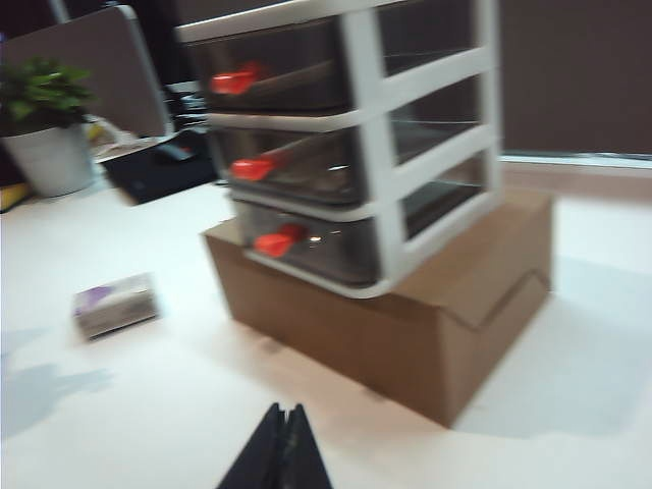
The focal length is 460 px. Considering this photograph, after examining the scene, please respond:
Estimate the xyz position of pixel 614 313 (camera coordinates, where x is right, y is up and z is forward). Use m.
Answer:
(0.216, -0.054, 0.355)

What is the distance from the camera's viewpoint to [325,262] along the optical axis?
0.284 metres

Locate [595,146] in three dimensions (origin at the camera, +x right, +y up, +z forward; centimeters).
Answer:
(34.3, 12.6, 60.7)

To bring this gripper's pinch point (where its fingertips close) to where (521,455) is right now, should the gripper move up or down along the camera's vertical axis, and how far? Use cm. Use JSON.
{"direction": "down", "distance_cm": 8.3}

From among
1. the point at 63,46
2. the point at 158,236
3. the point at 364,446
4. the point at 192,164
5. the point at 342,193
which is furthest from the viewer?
the point at 63,46

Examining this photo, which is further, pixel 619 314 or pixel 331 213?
pixel 619 314

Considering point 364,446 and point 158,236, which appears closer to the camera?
point 364,446

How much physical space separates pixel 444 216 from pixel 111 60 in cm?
123.4

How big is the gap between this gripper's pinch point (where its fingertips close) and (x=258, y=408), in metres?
0.252

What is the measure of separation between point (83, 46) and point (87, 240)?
819mm

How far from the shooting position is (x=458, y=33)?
0.289 metres

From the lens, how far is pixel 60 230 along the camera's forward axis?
2.495 ft

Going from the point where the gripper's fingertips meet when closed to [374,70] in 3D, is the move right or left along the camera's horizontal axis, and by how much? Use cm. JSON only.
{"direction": "right", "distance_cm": 3.0}

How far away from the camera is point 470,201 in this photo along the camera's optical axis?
1.071 feet

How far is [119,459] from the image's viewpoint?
0.310 metres

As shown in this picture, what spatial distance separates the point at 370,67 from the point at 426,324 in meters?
0.140

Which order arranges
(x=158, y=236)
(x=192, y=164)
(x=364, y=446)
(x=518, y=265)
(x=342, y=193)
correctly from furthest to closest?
(x=192, y=164) → (x=158, y=236) → (x=518, y=265) → (x=364, y=446) → (x=342, y=193)

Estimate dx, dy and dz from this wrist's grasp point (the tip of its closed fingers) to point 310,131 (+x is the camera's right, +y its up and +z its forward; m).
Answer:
(-0.002, 0.094, 0.140)

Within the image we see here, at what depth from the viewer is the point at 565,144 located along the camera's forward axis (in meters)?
0.627

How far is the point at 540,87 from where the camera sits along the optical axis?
0.609m

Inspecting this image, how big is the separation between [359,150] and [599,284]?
0.901ft

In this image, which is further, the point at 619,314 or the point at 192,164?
the point at 192,164

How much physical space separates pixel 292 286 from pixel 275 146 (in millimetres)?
111

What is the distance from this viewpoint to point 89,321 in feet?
1.437

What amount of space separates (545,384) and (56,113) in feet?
3.081

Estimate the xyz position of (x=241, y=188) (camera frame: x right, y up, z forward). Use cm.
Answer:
(-6.0, 3.6, 31.0)

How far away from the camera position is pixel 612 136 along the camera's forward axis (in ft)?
1.932
